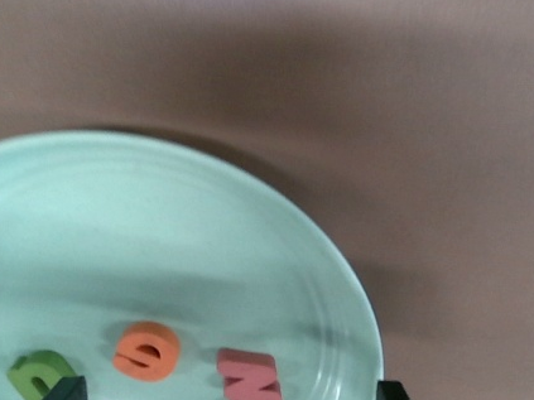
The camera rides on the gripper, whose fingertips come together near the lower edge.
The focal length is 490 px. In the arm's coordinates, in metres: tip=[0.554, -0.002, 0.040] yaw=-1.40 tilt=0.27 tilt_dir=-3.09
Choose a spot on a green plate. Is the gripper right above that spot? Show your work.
Green plate: pixel (14, 222)
Where the gripper would land: (243, 325)
Error right in the picture ≈ -0.084 m
Error up in the picture ≈ 0.046 m
Picture right, in the arm's axes = (cos(yaw), sin(yaw)) = (cos(-1.40), sin(-1.40)) = (0.170, -0.985)
Picture up, in the arm's axes = (-sin(yaw), cos(yaw)) = (0.985, 0.170)
Move = error right × picture right + error up × picture up = -0.084 × (0.170, -0.985) + 0.046 × (0.985, 0.170) = (0.031, 0.091) m
New position = tip + move = (0.554, -0.002) + (0.031, 0.091) = (0.585, 0.089) m
Length of the move = √(0.031² + 0.091²) = 0.096 m
Lined up (within 0.02 m)? 0.096 ≥ 0.02, so no
